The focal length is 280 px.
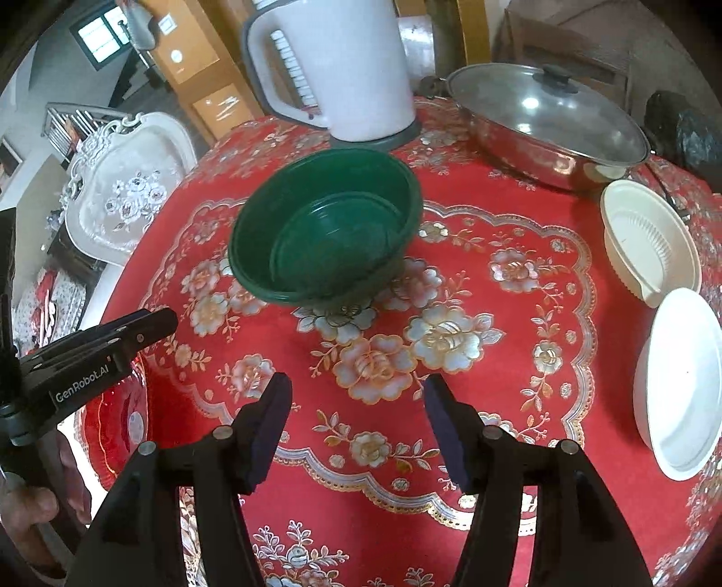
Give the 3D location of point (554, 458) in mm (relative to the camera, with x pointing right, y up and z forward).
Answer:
(61, -47, 61)

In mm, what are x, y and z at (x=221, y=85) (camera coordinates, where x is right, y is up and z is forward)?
(-516, 836, 710)

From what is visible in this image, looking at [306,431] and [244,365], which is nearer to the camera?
[306,431]

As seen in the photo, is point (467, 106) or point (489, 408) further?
point (467, 106)

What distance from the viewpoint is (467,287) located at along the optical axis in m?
0.22

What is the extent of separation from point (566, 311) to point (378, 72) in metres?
0.32

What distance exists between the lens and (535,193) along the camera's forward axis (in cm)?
24.3

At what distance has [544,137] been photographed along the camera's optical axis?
273 millimetres

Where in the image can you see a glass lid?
(551,122)

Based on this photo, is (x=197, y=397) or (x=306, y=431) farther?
(x=197, y=397)

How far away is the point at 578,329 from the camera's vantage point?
17.8 cm

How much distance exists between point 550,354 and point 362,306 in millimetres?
164

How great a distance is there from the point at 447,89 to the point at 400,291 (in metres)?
0.25

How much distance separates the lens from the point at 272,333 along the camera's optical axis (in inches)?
10.00

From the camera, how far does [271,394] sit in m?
0.10

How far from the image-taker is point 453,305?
0.22m

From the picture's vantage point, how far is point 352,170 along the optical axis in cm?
26.6

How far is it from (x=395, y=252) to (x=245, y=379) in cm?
17.7
